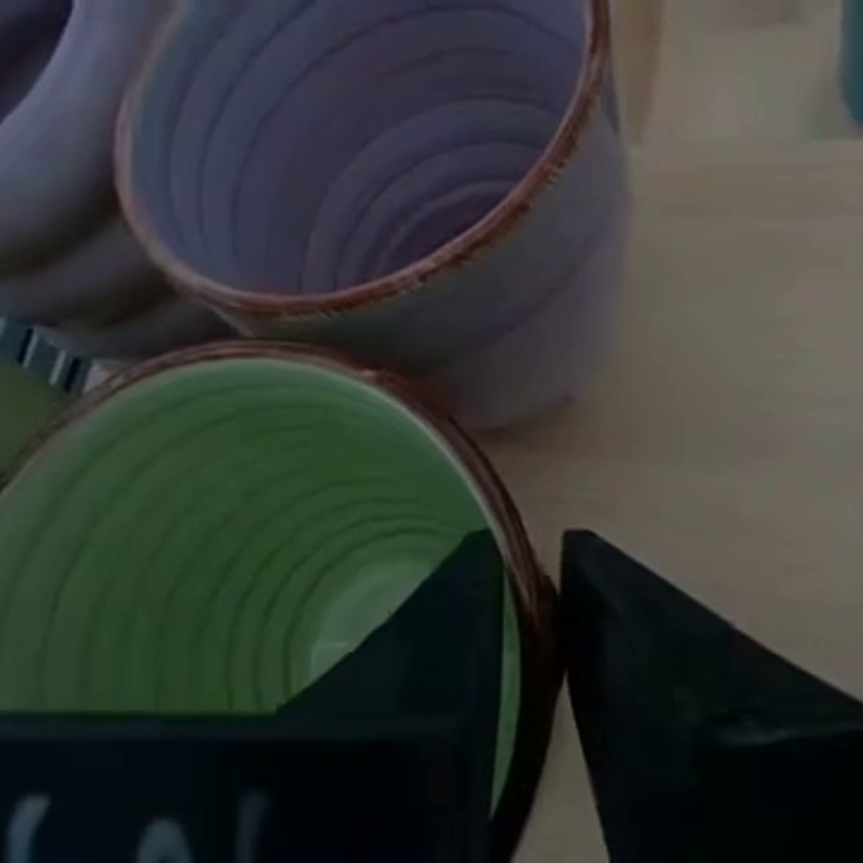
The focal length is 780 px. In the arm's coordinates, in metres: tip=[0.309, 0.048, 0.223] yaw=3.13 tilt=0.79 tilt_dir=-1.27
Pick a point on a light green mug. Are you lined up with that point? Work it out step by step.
Light green mug: pixel (216, 564)
Going straight down, the gripper lands at: (625, 653)
Gap right in the image ≈ -0.067 m
Gap up in the image ≈ 0.011 m
Image right, in the arm's axes = (cos(yaw), sin(yaw)) = (cos(3.13), sin(3.13)) = (-1.000, 0.012)
Image up, in the arm's axes = (-sin(yaw), cos(yaw)) = (-0.012, -1.000)
Move = gap right · image right + gap up · image up = -0.067 · (-1.000, 0.012) + 0.011 · (-0.012, -1.000) = (0.067, -0.012) m
Goal = tip + move = (0.309, 0.048) + (0.067, -0.012) = (0.376, 0.036) m
Distance to move = √(0.067² + (-0.012)²) = 0.068 m
Lined up (within 0.02 m)? 0.068 ≥ 0.02, so no
